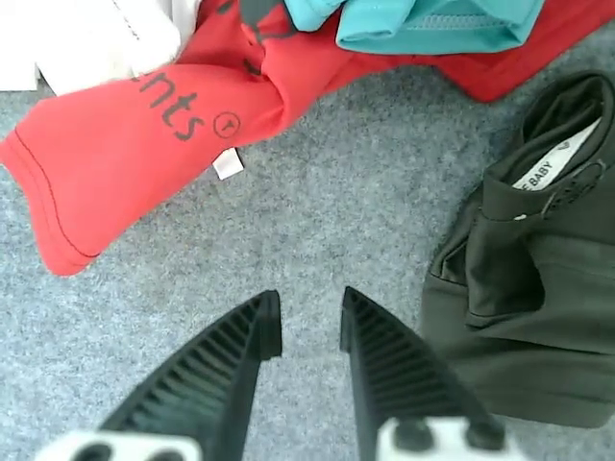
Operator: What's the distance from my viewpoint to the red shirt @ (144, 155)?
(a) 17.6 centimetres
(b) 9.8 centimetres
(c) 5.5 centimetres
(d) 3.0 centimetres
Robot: (a) 17.6 centimetres
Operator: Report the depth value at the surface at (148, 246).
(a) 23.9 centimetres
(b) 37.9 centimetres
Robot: (a) 23.9 centimetres
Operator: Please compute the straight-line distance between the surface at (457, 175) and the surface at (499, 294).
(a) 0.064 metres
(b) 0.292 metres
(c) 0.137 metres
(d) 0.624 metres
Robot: (a) 0.064 metres
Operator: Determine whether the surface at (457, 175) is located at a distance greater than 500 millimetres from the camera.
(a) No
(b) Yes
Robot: (a) No
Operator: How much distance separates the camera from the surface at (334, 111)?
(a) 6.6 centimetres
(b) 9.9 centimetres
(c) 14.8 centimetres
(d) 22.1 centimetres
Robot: (d) 22.1 centimetres
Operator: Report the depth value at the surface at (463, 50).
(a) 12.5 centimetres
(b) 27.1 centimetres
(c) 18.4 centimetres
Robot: (c) 18.4 centimetres
